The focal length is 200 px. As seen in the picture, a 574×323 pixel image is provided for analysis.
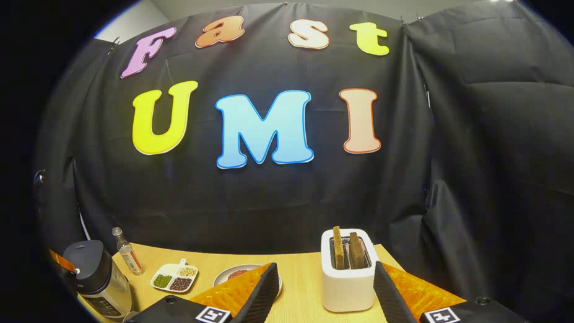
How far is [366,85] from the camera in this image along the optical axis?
2.561 ft

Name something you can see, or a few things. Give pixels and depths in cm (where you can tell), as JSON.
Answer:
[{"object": "rice cooker", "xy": [98, 278]}, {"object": "white toaster", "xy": [348, 272], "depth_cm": 30.6}]

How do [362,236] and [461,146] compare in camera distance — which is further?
[461,146]

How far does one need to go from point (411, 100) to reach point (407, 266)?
912 mm

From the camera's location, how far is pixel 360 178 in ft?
2.502

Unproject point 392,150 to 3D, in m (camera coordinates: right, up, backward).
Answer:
(0.448, 0.061, -0.771)

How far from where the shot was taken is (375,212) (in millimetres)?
771

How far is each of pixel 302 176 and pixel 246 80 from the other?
1.635ft

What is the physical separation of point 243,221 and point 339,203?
38.6cm

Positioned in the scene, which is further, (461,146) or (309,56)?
(309,56)

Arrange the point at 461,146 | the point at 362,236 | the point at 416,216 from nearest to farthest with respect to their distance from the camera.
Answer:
the point at 362,236 → the point at 461,146 → the point at 416,216

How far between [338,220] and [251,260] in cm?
39.0

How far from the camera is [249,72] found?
2.419 feet

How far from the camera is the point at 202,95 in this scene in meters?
0.719

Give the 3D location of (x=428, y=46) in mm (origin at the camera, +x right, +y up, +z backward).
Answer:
(672, 738, -672)

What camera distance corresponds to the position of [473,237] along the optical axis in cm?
46.1

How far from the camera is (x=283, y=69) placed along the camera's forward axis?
749 mm

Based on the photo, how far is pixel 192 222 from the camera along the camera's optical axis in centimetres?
71.0
